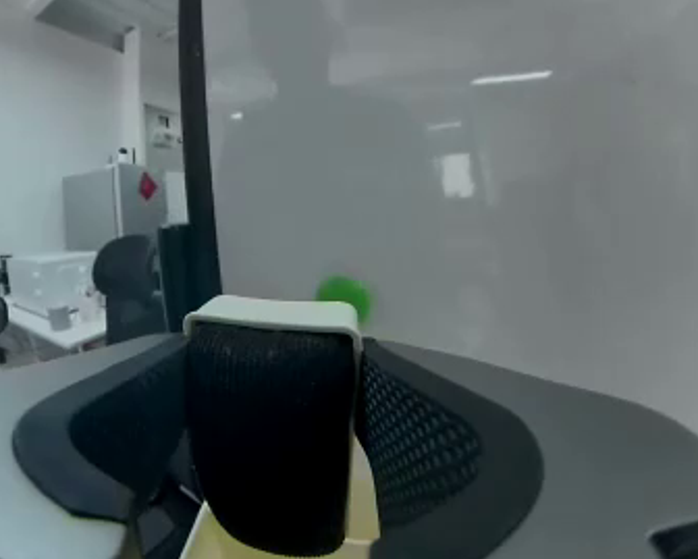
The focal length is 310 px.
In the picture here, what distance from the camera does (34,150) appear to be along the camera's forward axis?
4.416ft

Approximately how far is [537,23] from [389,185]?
126 mm

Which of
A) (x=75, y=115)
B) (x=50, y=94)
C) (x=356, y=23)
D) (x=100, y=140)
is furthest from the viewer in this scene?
(x=100, y=140)

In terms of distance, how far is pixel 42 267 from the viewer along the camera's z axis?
3.244ft

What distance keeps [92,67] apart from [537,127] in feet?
9.90

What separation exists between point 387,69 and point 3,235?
7.997ft

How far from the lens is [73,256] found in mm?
1148

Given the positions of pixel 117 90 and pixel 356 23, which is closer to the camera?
pixel 356 23

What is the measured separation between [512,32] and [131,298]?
88.2 centimetres

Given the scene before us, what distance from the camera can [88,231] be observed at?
5.333 feet

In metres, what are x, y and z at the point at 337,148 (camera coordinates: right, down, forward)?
(-0.004, -0.069, 0.159)

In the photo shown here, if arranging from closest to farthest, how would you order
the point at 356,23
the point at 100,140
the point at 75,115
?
the point at 356,23
the point at 75,115
the point at 100,140

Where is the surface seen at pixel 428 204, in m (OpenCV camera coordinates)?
(0.042, -0.037, 0.161)

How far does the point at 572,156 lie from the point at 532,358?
108 millimetres

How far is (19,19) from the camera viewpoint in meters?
0.90

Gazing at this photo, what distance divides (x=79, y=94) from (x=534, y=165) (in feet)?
9.43

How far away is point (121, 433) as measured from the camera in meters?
0.07

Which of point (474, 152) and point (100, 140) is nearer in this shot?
point (474, 152)

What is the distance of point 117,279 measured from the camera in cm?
69.0

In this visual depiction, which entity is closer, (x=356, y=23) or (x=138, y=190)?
(x=356, y=23)

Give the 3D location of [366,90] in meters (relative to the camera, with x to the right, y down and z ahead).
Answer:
(0.013, -0.099, 0.149)

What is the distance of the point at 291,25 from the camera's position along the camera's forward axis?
0.14 m

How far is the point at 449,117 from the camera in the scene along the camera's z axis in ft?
0.49
